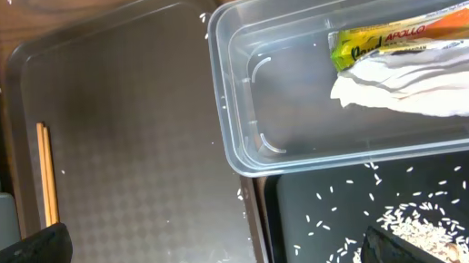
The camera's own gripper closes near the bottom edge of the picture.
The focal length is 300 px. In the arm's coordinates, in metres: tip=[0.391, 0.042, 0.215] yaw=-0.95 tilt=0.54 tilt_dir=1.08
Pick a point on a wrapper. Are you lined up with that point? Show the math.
Wrapper: pixel (416, 34)
Where the gripper would land: (268, 187)
Gap right in the image: about 0.132 m
Gap up in the image: about 0.139 m
Image right, in the arm's axes = (cos(yaw), sin(yaw)) = (cos(-0.95), sin(-0.95)) = (0.582, -0.813)
Image up, in the arm's axes = (-sin(yaw), cos(yaw)) = (0.813, 0.582)
Move = gap right * image right + gap up * image up = 0.132 * (0.582, -0.813) + 0.139 * (0.813, 0.582) = (0.190, -0.026) m
Target = tip + move = (0.391, 0.042) + (0.190, -0.026) = (0.581, 0.016) m
Length of the move = sqrt(0.190^2 + (-0.026)^2) = 0.192 m
Lined up (within 0.02 m)? 0.192 >= 0.02, so no
